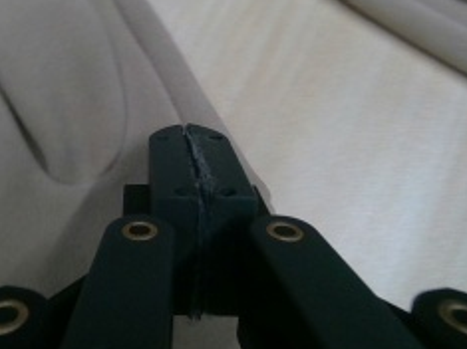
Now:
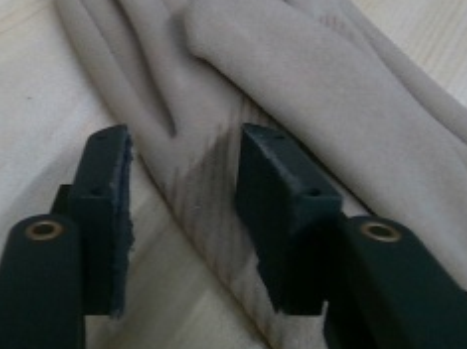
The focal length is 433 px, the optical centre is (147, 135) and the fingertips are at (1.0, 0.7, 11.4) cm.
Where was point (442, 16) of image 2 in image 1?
[389, 99]
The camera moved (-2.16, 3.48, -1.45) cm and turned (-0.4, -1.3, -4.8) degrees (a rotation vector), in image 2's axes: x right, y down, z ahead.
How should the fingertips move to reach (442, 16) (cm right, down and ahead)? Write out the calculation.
In image 1: (389, 99)
Lens distortion: small
With the camera's turn undone = (389, 99) rotated by (0.4, 1.3, 4.8) degrees = (404, 117)
Shift in y = 117 − 16 = 101 px
Pixels from centre = 117 − 135 = -18 px
Depth = (focal length × move down − pixels from centre × move ahead) / shift = (433 × 3.48 − (-18) × (-1.45)) / 101 = (1506.84 − 26.1) / 101 = 1480.74 / 101 = 14.7 cm
Right of the camera = (x − centre x) × depth / focal length = (442 − 147) × 14.7 / 433 = 10.0 cm
Down from the camera = (y − centre y) × depth / focal length = (16 − 135) × 14.7 / 433 = -4.0 cm
From the fingertips = (right, down, depth) − fingertips = (10.0, -4.0, 14.7) − (1.0, 0.7, 11.4) = (9.0, -4.7, 3.3) cm
Would closing now pinch that exact spot? no
